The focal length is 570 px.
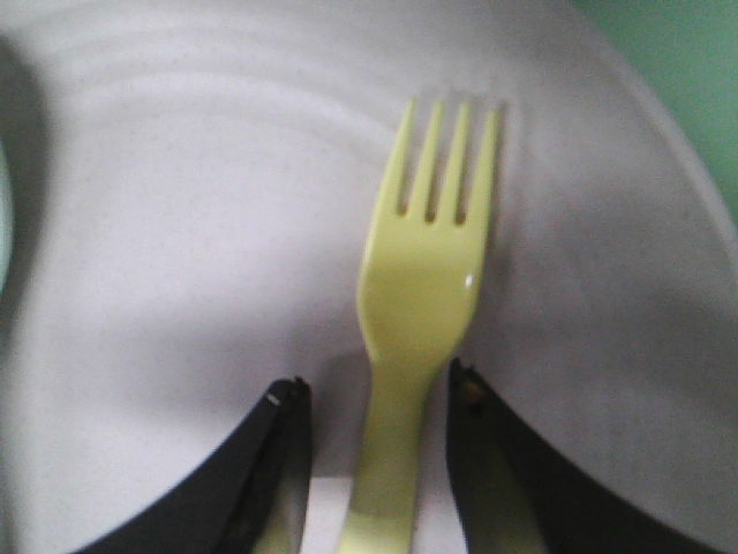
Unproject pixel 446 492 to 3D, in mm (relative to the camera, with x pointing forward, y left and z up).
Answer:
(131, -19, -52)

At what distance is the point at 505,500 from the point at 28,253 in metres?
0.12

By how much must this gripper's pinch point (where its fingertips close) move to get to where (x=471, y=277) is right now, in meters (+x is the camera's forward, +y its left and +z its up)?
(0.000, -0.019, 0.029)

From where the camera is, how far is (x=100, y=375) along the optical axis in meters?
0.14

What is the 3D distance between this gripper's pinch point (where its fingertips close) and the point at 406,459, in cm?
1.3

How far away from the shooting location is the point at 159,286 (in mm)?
132

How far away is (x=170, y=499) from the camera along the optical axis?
7.3cm

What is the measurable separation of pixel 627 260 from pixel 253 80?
0.292 feet

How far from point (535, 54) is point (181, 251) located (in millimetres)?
88

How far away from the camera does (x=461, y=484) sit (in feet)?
0.34

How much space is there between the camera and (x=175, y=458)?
5.43 inches

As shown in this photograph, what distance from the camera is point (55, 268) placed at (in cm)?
13.3

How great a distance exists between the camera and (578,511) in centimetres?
6.8

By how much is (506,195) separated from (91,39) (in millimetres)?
96

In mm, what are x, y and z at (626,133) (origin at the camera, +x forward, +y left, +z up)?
(119, -54, 27)

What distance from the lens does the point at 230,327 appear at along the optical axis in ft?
0.43

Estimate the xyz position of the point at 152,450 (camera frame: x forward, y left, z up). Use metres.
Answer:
(0.138, 0.051, -0.045)

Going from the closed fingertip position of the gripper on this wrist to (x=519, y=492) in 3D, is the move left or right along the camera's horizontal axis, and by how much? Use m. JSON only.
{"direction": "right", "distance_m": 0.016}

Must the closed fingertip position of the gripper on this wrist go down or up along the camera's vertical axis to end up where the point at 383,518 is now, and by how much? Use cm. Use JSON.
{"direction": "down", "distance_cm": 2.3}

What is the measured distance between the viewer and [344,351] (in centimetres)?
13.0

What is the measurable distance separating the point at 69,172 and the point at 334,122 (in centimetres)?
6.1

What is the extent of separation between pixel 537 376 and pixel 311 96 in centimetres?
8.0
